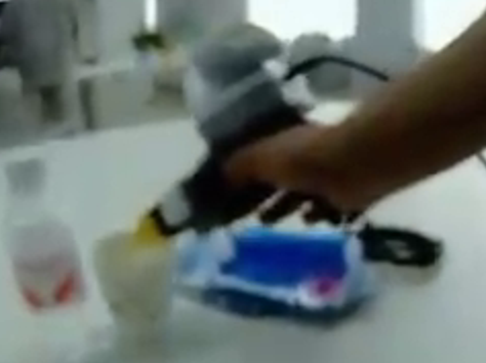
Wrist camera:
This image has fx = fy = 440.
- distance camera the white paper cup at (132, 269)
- 32.7 cm
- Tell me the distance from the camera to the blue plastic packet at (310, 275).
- 41.9 cm
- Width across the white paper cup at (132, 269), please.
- 5.9 cm
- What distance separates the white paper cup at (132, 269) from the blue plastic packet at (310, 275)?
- 17.5 cm
